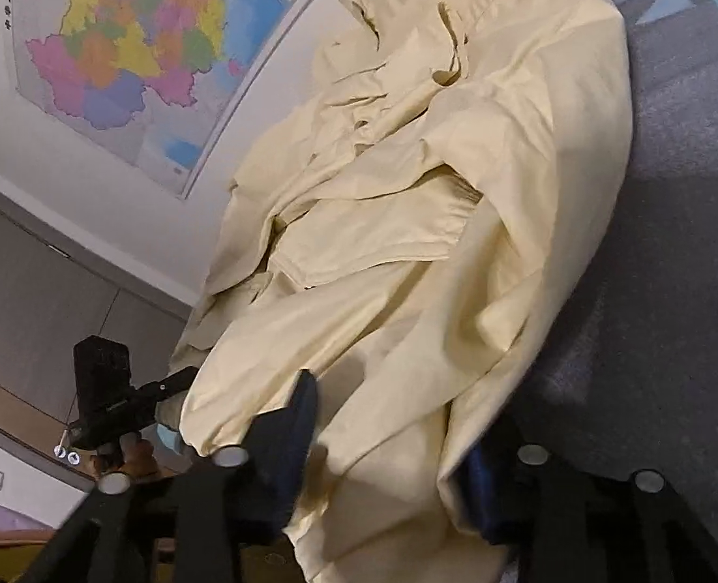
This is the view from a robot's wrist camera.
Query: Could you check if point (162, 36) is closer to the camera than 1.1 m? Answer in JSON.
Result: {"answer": true}
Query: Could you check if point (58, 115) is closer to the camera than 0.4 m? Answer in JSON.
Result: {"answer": false}
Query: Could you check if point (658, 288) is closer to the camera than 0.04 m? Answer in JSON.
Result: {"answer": false}
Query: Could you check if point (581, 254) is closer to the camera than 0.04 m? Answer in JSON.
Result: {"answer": false}
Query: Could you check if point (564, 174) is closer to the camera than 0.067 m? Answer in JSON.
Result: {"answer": false}
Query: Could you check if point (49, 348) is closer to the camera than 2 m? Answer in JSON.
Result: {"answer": true}
